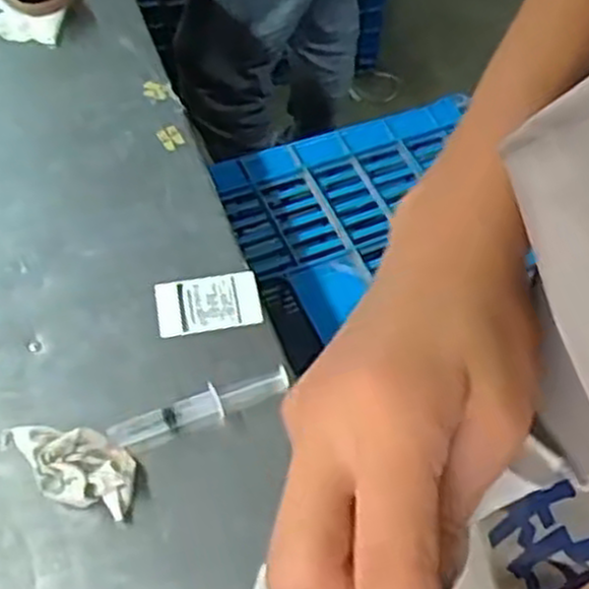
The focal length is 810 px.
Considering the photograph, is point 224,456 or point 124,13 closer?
point 224,456

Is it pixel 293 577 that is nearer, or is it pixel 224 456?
pixel 293 577

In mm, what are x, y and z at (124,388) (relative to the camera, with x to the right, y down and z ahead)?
(-127, 70, 626)

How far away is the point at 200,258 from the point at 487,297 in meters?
0.47

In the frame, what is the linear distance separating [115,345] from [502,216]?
0.42 metres

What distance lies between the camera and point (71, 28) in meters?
0.86

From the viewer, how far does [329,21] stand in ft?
4.61

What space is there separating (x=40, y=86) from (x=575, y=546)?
71.8cm

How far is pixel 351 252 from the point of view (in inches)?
32.65

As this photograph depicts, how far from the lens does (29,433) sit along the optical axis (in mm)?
595

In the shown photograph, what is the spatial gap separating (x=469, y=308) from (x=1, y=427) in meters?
0.46

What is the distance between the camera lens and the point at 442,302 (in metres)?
0.25

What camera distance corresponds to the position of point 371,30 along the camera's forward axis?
1876mm

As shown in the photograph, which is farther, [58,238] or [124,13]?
[124,13]

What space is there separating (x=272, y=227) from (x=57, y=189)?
0.724 ft

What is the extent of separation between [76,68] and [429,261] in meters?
0.66

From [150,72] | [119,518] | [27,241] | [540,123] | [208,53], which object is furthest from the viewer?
[208,53]

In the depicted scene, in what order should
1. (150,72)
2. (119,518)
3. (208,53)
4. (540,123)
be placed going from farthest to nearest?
1. (208,53)
2. (150,72)
3. (119,518)
4. (540,123)

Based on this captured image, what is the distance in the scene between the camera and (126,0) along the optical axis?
2.874ft

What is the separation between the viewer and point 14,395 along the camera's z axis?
2.045 feet

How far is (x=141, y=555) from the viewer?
21.96 inches

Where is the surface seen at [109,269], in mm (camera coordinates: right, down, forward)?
(-151, -21, 681)

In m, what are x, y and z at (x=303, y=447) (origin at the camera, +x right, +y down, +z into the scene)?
(0.003, 0.044, 0.235)
